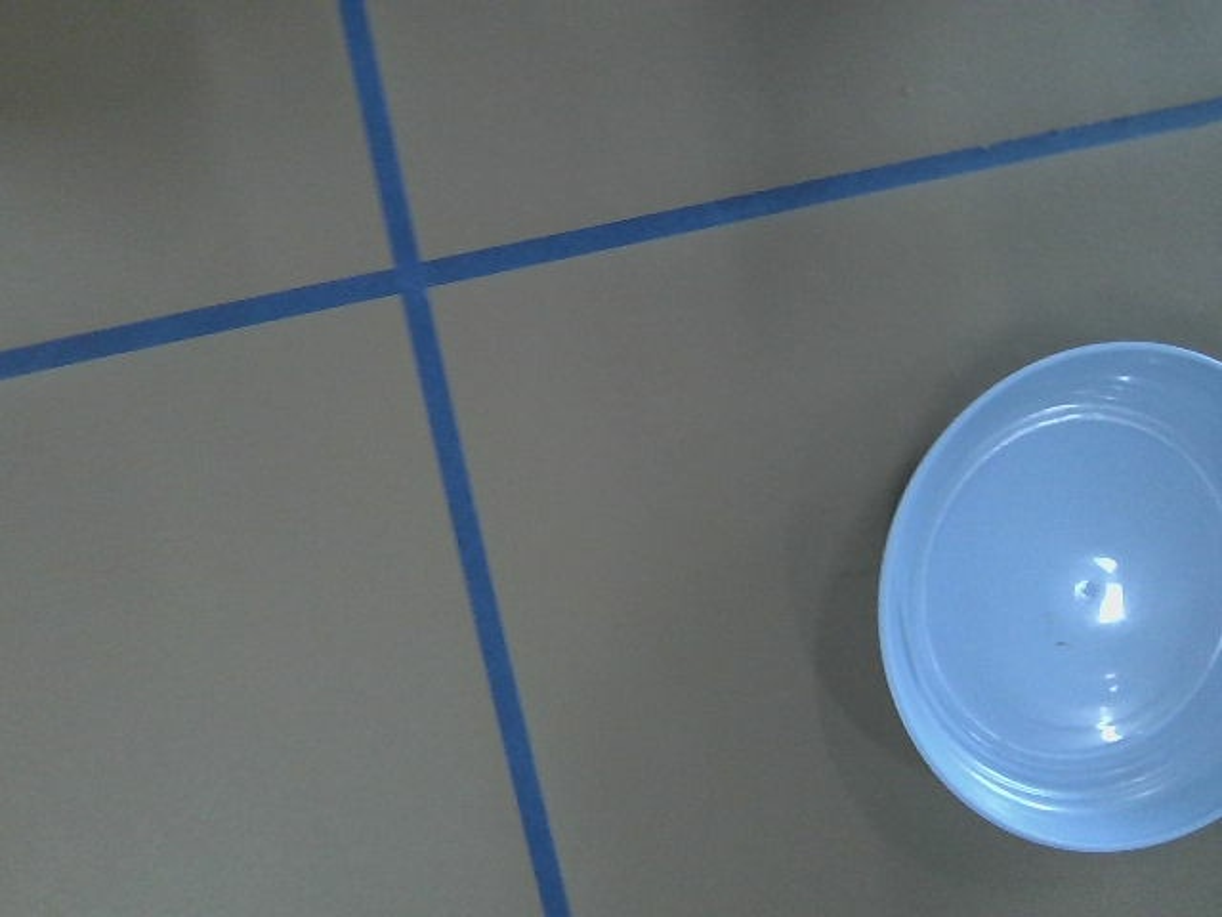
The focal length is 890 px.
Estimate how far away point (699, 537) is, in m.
0.347
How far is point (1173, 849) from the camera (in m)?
0.379
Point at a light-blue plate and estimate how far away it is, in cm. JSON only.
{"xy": [1068, 591], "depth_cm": 35.8}
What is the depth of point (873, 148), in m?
0.351
